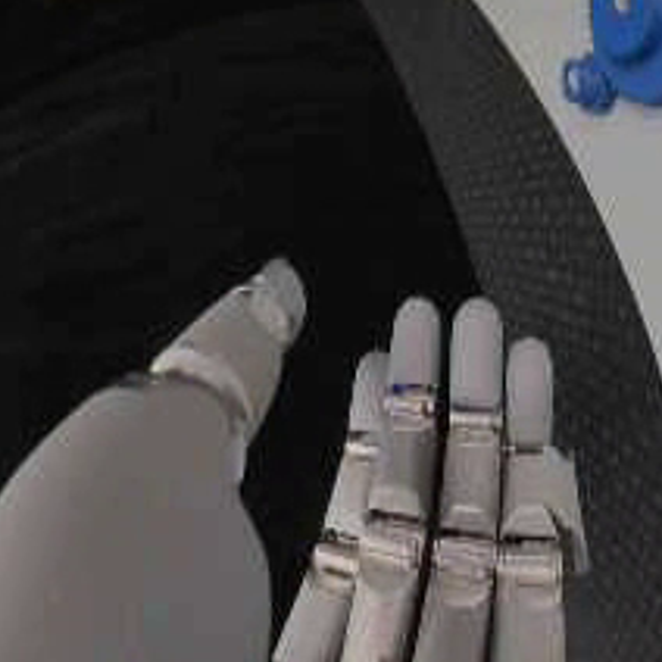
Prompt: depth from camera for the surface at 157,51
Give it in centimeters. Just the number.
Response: 135.8

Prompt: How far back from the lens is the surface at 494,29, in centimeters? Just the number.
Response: 26.8

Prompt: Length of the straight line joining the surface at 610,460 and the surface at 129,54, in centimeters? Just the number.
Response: 170.0

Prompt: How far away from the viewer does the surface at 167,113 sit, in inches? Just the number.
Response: 45.3

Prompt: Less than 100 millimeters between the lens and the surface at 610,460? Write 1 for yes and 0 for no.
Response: 0

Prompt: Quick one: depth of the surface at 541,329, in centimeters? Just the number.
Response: 26.2

